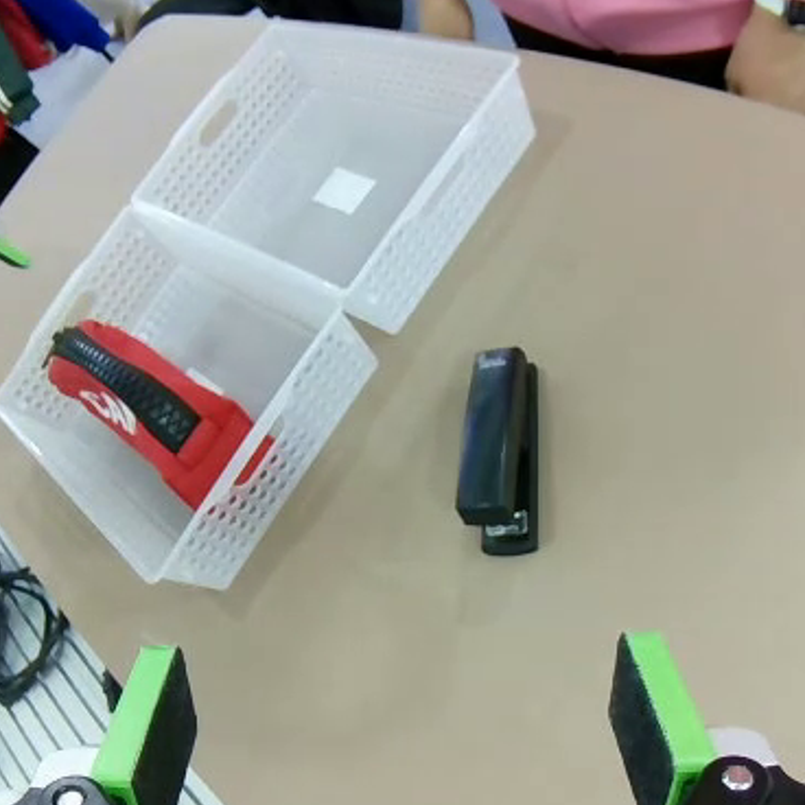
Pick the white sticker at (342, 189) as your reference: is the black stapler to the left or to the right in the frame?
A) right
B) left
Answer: A)
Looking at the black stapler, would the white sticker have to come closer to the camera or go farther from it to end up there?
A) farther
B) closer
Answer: B)
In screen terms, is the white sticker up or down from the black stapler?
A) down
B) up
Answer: B)
